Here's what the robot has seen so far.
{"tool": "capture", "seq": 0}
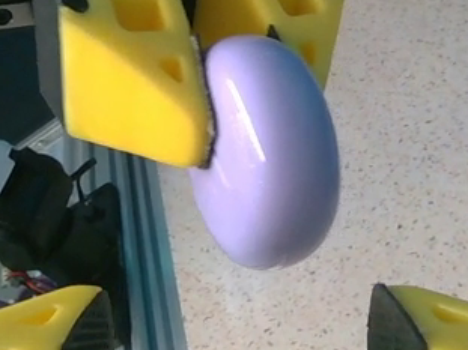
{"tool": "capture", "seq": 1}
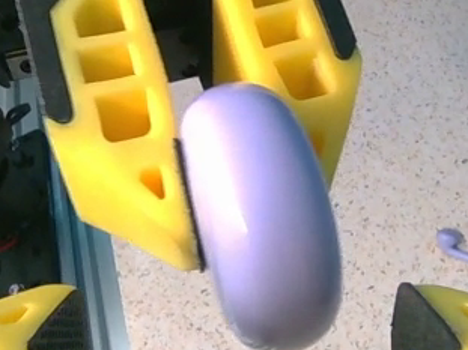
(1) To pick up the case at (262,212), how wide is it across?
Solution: 24 mm
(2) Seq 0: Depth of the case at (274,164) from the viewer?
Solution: 104 mm
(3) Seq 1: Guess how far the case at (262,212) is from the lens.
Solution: 93 mm
